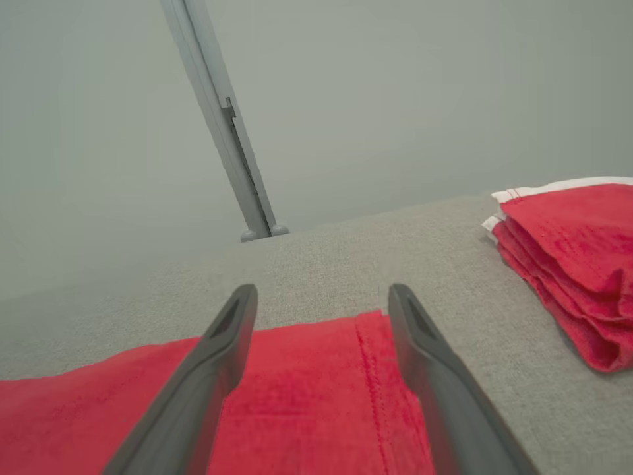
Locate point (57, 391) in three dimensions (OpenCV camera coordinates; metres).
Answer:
(-0.159, 0.094, 0.189)

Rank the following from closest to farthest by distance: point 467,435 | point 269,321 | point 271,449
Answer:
point 467,435
point 271,449
point 269,321

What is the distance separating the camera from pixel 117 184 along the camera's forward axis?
26.72 inches

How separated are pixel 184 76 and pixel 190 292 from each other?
0.456m

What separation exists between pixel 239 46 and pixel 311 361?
57.0cm

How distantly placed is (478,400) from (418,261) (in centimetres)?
21.1

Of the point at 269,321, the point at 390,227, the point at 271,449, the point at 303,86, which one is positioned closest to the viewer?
the point at 271,449

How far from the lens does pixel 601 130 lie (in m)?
0.646

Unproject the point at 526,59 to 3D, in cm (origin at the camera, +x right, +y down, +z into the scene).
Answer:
(36.7, -31.2, 58.7)

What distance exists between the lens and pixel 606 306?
0.522 feet

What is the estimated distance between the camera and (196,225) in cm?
73.1

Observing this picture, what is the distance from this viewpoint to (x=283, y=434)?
0.481 feet

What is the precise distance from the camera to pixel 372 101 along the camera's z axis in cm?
61.7

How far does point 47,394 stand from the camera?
0.619ft

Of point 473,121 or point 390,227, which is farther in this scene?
point 473,121

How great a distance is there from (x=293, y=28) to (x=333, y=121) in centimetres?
16.1

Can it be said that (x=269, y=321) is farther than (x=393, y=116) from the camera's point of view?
No

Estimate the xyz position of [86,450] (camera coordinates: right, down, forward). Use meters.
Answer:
(-0.117, 0.107, 0.153)

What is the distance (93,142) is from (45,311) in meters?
0.415

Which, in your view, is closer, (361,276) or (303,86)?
(361,276)

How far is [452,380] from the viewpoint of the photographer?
0.069 metres

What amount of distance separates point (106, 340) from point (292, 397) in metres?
0.191

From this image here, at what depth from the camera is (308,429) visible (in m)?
0.147
